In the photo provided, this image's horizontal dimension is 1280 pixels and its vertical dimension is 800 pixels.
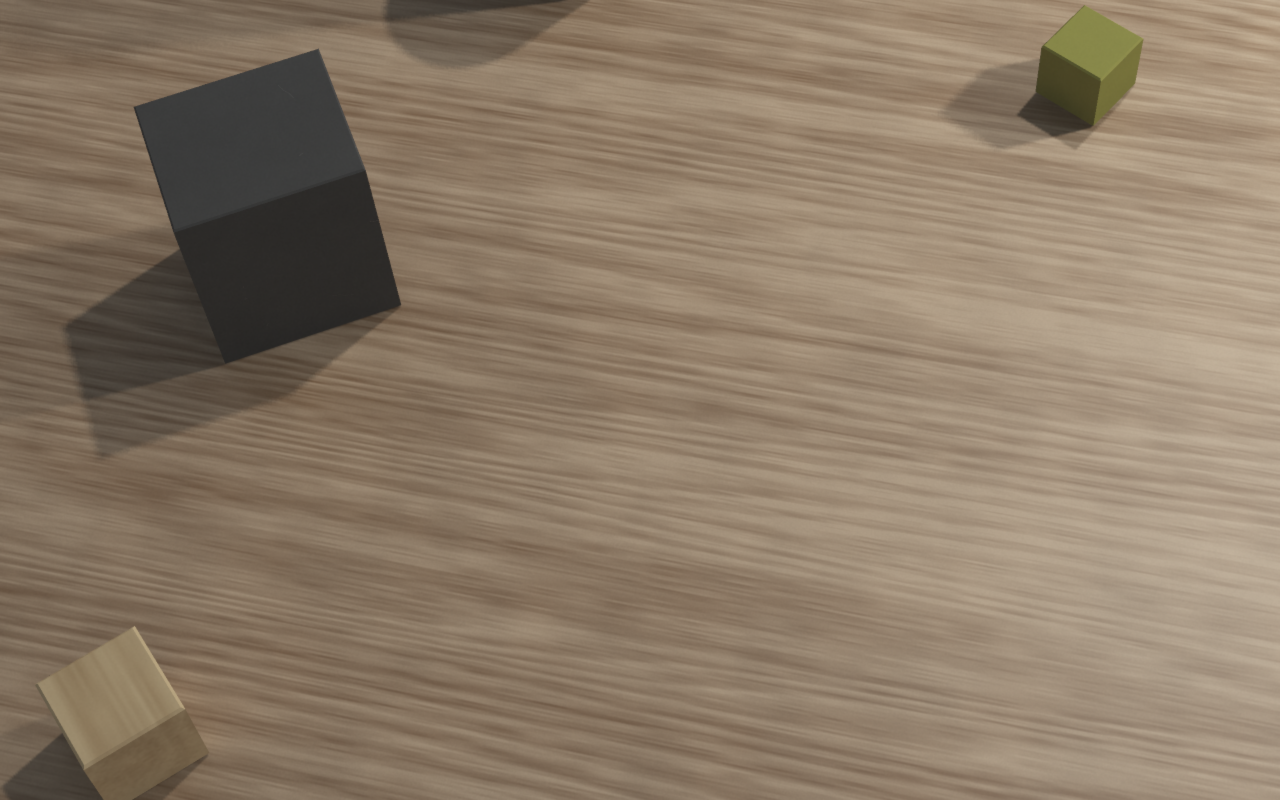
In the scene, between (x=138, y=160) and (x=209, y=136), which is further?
(x=138, y=160)

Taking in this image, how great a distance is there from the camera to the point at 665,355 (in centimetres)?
96.6

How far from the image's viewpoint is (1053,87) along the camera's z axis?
1.02 m

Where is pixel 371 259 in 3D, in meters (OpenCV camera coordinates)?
(-0.115, -0.060, 0.955)

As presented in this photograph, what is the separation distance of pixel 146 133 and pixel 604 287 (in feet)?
0.68

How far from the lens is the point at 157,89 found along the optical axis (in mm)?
1066

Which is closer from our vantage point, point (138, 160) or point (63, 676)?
point (63, 676)

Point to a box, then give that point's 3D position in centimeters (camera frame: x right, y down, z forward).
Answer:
[269,204], at (-15.0, -7.9, 90.4)

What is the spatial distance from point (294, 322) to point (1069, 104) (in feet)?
1.19

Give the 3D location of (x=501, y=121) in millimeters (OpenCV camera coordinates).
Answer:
(-65, -130, 1043)

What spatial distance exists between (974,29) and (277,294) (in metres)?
0.35

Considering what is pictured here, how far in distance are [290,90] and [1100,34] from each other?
1.189 ft

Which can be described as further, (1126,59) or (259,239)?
(1126,59)

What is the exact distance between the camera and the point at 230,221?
904 mm

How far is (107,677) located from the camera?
85.1cm

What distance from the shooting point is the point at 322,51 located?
107.3cm

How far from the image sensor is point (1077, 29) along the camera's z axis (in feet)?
3.31

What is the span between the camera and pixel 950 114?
3.373 feet
